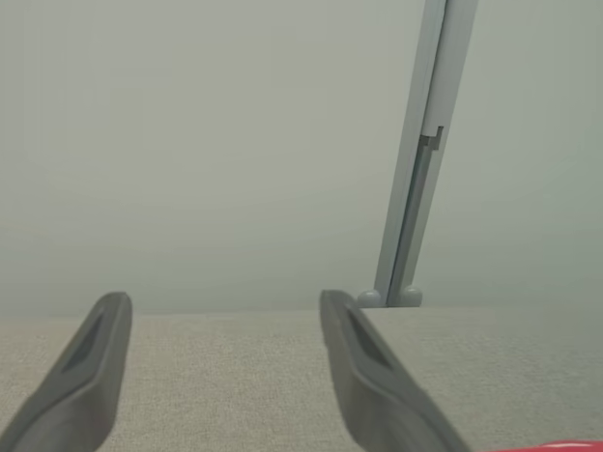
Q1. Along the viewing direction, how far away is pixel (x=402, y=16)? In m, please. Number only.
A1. 0.679

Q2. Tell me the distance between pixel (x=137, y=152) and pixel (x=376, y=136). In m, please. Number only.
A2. 0.346

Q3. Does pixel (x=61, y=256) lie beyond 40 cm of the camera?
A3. Yes

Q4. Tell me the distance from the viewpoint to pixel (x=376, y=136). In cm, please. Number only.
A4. 73.0

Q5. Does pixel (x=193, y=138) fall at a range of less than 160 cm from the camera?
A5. Yes

